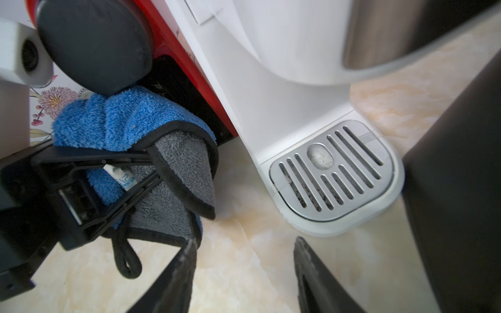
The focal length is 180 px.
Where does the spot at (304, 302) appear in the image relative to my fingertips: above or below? Below.
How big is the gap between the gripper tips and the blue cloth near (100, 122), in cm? 12.6 centimetres.
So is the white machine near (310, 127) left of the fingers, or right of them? Right.
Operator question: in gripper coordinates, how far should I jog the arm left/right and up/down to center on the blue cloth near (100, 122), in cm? 10.2 centimetres left, 4.9 centimetres up.
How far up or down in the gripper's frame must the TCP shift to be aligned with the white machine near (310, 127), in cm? 2.5 centimetres up.
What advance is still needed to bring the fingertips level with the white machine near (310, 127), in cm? 11.4 centimetres.
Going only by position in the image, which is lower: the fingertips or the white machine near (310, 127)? The fingertips.
